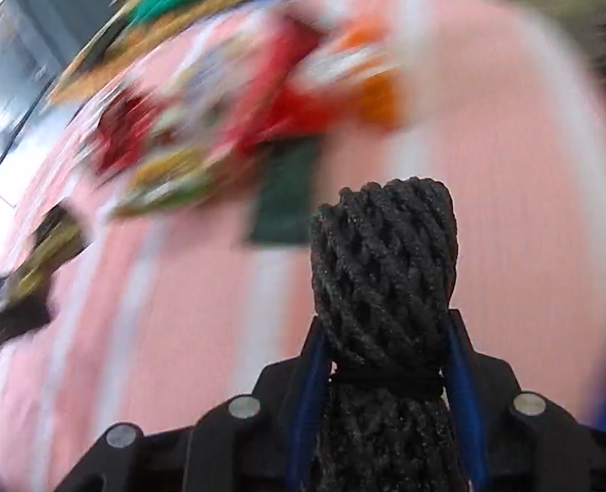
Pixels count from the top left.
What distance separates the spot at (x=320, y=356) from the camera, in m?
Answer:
approximately 0.101 m
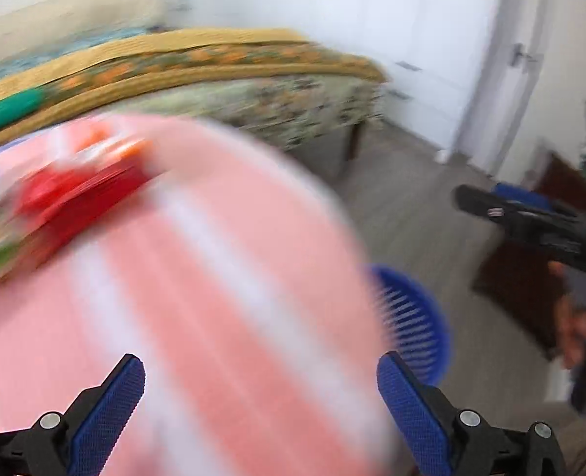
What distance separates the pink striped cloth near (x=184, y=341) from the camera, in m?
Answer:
approximately 0.143 m
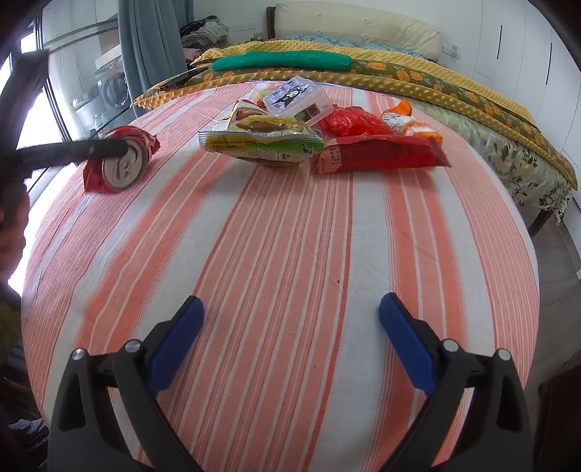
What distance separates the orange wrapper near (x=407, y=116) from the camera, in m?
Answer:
approximately 0.204 m
